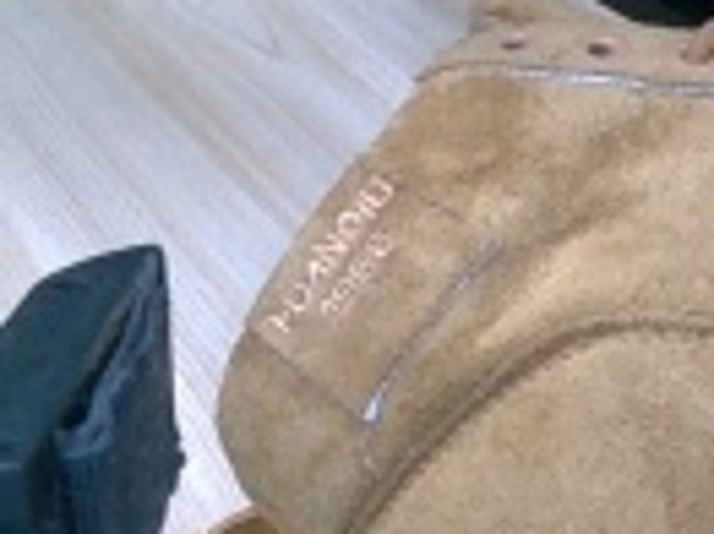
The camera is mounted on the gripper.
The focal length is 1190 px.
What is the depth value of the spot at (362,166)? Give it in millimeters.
204 millimeters
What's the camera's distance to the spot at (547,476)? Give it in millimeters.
168 millimeters
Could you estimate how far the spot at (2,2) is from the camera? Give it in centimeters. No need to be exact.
45 centimeters
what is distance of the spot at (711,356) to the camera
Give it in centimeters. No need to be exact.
17 centimeters
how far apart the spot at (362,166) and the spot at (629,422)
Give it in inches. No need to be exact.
3 inches
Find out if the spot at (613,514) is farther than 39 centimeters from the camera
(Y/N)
N
